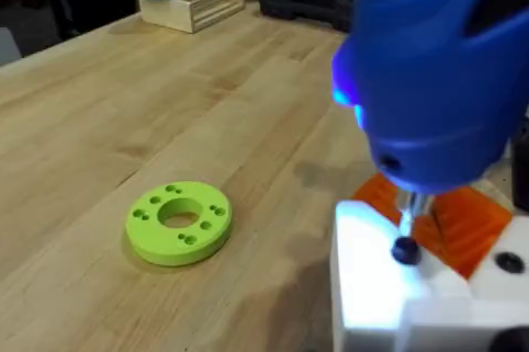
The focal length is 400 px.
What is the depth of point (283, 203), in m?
0.403
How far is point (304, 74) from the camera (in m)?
0.638
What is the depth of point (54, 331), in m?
0.281
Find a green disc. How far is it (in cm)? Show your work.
Location: (170, 247)
Opposite edges: (126, 224), (229, 224)
Size in the image = 229 - 126 = 103 px
Actual size ~ 8.6 cm
Depth = focal length * actual size / size in the image = 400 * 8.6 / 103 = 33.4 cm
